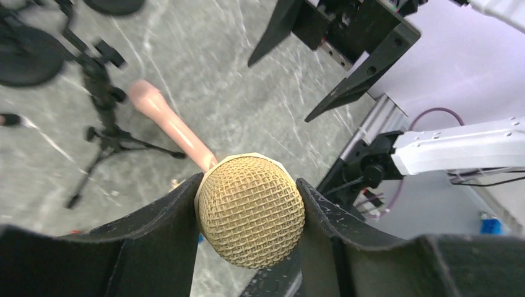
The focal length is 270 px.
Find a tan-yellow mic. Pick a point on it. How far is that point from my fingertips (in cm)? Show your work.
Where the fingertips would meet: at (250, 181), depth ~ 14.9 cm
Tan-yellow mic: at (248, 201), depth ~ 11.2 cm
Forward = object depth - fingertip depth = 11.2 - 14.9 = -3.7 cm
Right of the fingertips ~ 0.1 cm
Down from the fingertips ~ 0.4 cm
Total distance = sqrt(forward**2 + right**2 + down**2) = sqrt((-3.7)**2 + 0.1**2 + 0.4**2) = 3.7 cm
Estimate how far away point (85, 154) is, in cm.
40.9
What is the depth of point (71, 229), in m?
0.37
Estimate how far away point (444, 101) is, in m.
0.65
